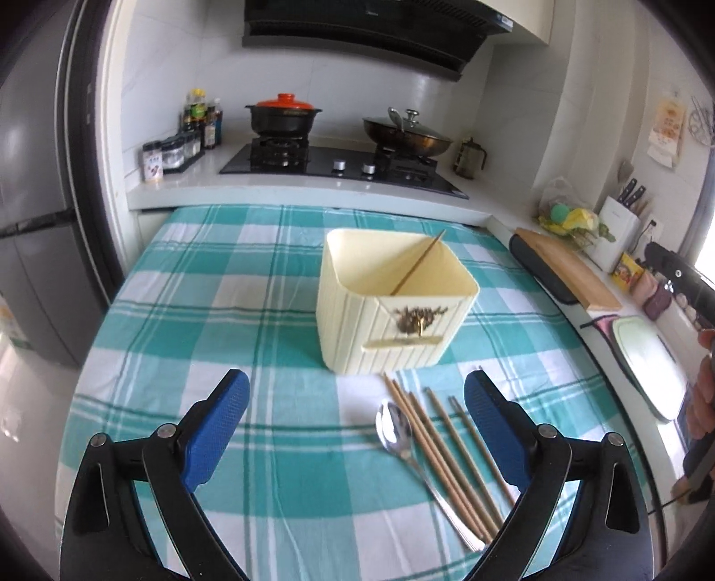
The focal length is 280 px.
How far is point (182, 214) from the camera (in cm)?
53.6
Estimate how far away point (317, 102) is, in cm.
91.7
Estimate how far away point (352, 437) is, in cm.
26.1
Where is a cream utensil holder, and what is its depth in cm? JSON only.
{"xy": [371, 331], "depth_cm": 27.1}
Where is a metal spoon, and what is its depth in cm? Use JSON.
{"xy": [393, 426], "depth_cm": 26.0}
